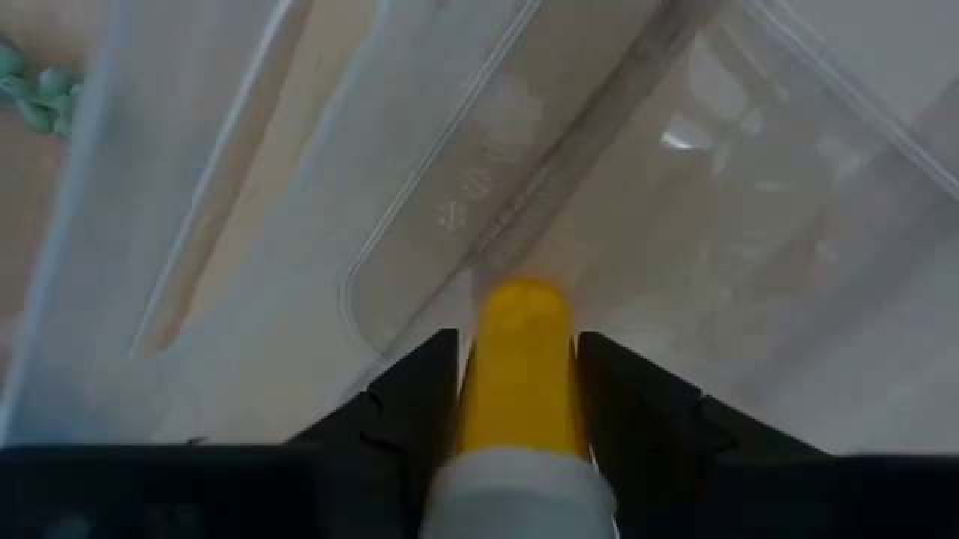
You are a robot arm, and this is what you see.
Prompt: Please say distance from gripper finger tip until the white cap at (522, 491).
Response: 59 mm

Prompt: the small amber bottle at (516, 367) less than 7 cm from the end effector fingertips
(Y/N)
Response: Y

